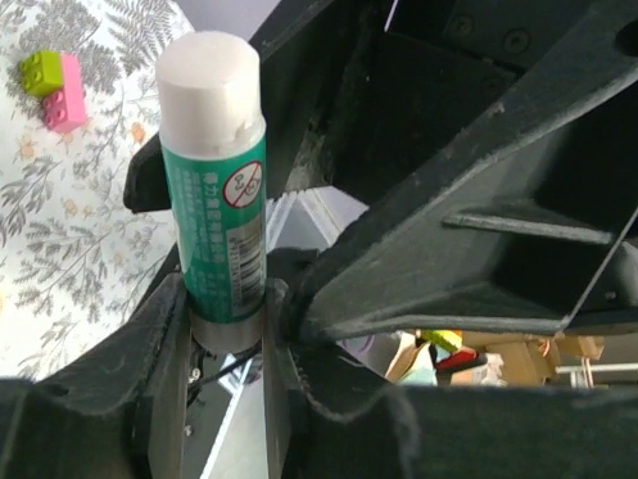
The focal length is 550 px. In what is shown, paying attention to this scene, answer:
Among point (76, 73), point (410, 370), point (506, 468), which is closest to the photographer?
point (506, 468)

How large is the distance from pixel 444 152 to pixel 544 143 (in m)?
0.028

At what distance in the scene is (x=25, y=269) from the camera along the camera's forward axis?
42.2 centimetres

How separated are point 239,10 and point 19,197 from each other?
40.1cm

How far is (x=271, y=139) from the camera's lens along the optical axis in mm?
140

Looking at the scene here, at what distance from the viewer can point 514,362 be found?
3.171m

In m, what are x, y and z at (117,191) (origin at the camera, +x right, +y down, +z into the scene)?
(-0.200, -0.047, 0.524)

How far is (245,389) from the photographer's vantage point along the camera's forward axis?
630 mm

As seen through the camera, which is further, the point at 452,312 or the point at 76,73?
the point at 76,73

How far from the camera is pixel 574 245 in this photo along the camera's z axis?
13.4cm

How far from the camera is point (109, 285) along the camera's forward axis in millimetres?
495

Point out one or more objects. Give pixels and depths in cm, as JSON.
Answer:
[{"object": "green-and-white glue stick", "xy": [213, 162], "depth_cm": 9.3}]

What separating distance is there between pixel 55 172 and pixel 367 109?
1.276ft

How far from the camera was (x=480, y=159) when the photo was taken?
101 mm

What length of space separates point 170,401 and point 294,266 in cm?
41.8

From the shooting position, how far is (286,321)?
10.5 cm

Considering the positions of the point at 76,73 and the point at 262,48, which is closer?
the point at 262,48

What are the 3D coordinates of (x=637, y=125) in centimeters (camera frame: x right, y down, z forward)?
(6.5, -2.4, 12.4)
